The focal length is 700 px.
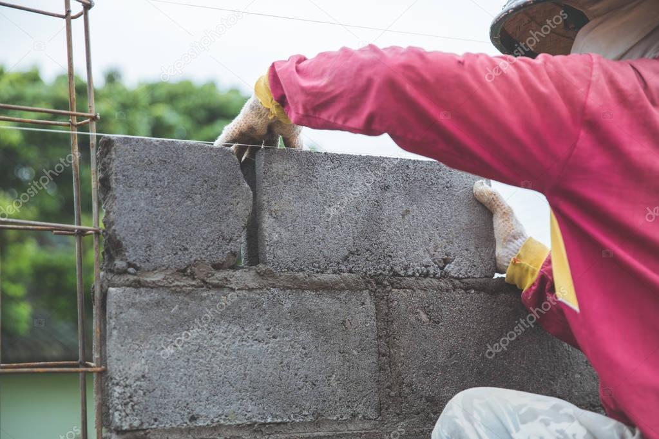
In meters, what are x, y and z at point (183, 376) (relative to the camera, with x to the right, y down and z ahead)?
(-0.45, 0.49, 2.15)

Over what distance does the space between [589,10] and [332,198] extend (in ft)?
3.37

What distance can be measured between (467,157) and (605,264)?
17.9 inches

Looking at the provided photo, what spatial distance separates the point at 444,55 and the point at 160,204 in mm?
1004

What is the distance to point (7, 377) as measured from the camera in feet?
60.1

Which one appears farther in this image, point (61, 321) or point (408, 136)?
point (61, 321)

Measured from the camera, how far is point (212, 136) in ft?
66.2

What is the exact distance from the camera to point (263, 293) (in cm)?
231

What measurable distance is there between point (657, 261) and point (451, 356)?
97 centimetres

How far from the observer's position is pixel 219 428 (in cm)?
218

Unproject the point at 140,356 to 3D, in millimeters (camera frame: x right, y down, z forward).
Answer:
(-574, 417, 2111)

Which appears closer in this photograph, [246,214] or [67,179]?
[246,214]

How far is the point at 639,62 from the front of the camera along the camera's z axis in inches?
73.4

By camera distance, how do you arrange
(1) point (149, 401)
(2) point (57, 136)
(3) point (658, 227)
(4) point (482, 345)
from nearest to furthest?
(3) point (658, 227) < (1) point (149, 401) < (4) point (482, 345) < (2) point (57, 136)

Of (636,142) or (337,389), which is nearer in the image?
(636,142)

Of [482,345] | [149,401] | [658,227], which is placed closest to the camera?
[658,227]

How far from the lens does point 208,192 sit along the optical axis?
2287mm

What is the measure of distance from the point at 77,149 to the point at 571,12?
5.39 feet

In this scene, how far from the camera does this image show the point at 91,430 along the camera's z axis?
13.1 metres

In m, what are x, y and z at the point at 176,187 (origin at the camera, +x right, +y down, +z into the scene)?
(-0.49, -0.10, 2.24)

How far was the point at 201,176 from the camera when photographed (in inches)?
89.9

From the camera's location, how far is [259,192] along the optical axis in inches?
94.1

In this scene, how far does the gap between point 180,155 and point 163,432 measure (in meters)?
0.87
